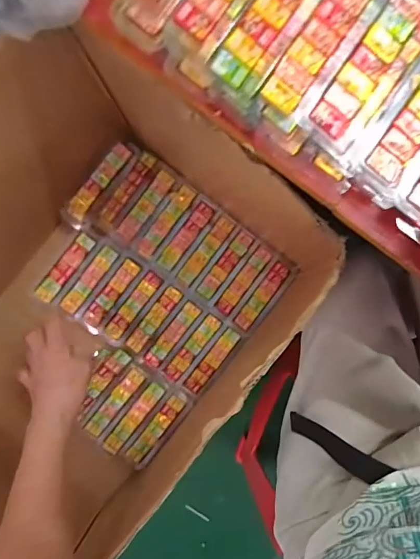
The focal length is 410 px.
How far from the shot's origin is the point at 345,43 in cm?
31.7

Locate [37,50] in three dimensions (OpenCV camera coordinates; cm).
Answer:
(-16.2, -22.0, 47.4)

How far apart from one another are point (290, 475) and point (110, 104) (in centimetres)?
53.6

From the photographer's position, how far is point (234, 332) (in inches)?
25.82

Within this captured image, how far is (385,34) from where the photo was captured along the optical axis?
31.0 cm

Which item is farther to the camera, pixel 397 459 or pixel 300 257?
pixel 300 257

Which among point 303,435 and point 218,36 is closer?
point 218,36

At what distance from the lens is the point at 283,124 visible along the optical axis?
0.32 meters

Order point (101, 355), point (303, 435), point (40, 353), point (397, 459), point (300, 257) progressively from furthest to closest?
point (101, 355), point (300, 257), point (40, 353), point (303, 435), point (397, 459)

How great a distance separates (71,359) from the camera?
0.50m

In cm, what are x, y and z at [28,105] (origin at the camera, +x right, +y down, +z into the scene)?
(-19.1, -18.4, 52.2)

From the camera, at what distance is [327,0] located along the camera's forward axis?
0.32 metres

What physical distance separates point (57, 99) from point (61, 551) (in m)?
0.49

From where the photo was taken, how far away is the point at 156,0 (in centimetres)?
32.2

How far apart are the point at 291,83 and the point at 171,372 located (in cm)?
47.4

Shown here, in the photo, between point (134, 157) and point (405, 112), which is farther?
point (134, 157)

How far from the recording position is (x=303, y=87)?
12.40 inches

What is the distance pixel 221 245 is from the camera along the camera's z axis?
66.9 cm

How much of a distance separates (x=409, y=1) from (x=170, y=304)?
48.5 centimetres

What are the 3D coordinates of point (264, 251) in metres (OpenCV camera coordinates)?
(0.094, -0.038, 0.659)

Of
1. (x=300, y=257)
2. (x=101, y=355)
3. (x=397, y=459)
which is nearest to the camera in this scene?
(x=397, y=459)

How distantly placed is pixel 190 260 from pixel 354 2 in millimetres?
421

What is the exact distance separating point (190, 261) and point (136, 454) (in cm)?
32.1
